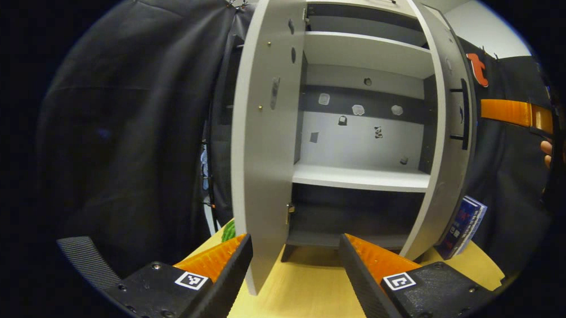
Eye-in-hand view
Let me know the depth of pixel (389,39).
47.2 centimeters
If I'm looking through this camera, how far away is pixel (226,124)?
75.6 centimeters
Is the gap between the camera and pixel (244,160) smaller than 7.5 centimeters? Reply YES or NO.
NO
